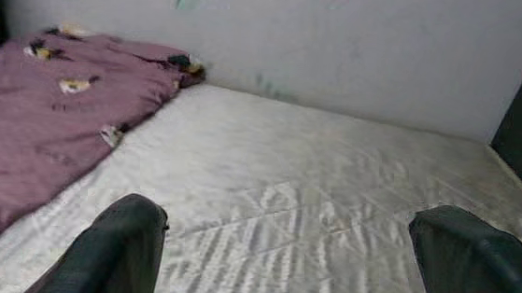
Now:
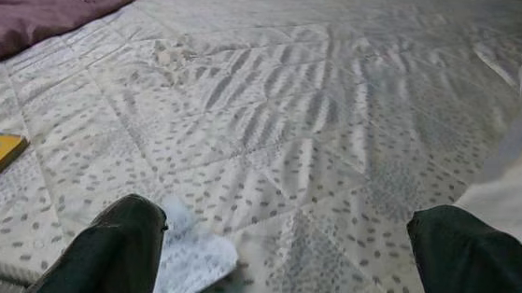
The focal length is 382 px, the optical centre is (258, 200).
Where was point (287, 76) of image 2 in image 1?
[254, 273]
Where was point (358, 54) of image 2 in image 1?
[323, 229]
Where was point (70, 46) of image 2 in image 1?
[43, 229]
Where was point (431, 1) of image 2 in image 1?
[393, 143]
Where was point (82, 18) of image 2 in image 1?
[58, 186]
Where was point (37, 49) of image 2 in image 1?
[9, 236]
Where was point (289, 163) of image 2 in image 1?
out of view
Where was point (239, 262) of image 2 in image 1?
out of view
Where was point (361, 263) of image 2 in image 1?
out of view
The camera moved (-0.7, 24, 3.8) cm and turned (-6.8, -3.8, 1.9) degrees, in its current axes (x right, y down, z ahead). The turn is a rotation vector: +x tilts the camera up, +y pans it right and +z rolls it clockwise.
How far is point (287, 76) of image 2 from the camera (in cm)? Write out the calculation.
In image 1: (254, 273)
Lens distortion: small
With the camera's turn undone = (254, 273) rotated by (6.8, 3.8, -1.9) degrees = (281, 227)
Parallax in y = 227 - 76 = 151 px
Pixels from centre = 227 - 200 = 27 px
Depth = (focal length * move down - pixels from centre * move ahead) / parallax = (382 * 24 - 27 * 3.8) / 151 = (9168 - 102.6) / 151 = 9065.4 / 151 = 60.0 cm
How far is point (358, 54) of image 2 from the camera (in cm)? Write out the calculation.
In image 1: (323, 229)
Lens distortion: small
With the camera's turn undone = (323, 229) rotated by (6.8, 3.8, -1.9) degrees = (349, 181)
Parallax in y = 181 - 54 = 127 px
Pixels from centre = 181 - 200 = -19 px
Depth = (focal length * move down - pixels from centre * move ahead) / parallax = (382 * 24 - (-19) * 3.8) / 127 = (9168 - (-72.2)) / 127 = 9240.2 / 127 = 72.8 cm
